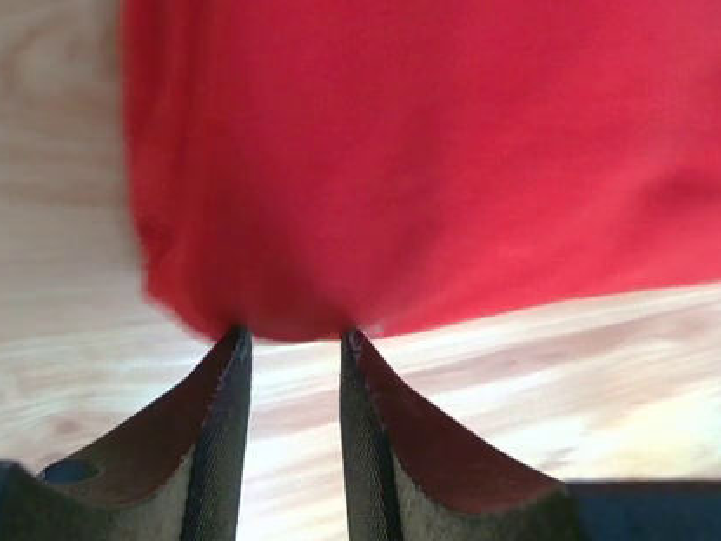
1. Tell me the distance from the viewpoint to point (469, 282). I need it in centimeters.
19.0
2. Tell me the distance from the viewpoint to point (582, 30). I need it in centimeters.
16.0
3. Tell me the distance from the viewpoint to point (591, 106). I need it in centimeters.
17.3
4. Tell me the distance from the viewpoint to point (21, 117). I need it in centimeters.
12.2
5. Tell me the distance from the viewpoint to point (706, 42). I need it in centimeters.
17.8
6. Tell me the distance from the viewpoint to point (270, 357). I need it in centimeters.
18.5
